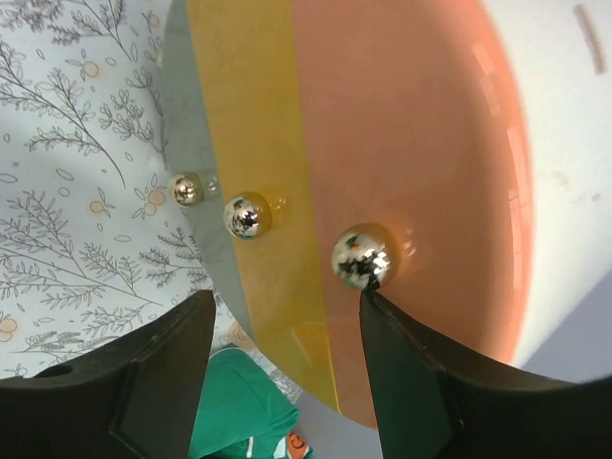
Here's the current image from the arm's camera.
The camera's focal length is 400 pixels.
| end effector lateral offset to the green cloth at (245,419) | 3 cm left |
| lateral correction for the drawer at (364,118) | right |
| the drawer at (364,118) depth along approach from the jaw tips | 3 cm |
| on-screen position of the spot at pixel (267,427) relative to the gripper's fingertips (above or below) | below |
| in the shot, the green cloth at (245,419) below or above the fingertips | below |
